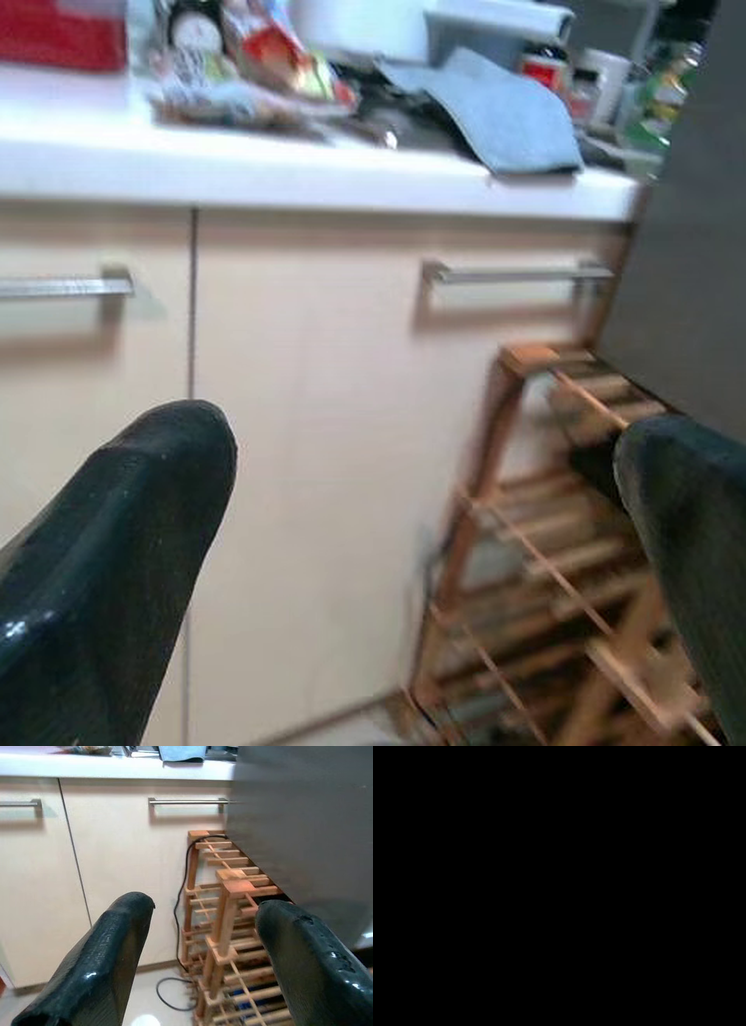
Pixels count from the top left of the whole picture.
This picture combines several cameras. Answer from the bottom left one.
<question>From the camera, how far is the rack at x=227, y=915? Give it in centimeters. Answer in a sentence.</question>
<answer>The rack at x=227, y=915 sits about 45.2 cm away.</answer>
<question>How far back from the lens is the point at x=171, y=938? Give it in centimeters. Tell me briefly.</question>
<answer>About 85.1 cm from the camera.</answer>
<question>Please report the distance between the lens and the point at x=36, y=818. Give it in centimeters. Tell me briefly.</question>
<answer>About 52.2 cm.</answer>
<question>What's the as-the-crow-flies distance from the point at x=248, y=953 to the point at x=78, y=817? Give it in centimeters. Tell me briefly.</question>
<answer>Around 49.2 cm.</answer>
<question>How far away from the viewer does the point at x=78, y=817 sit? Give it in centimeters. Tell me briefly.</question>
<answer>Roughly 54.0 cm from the viewpoint.</answer>
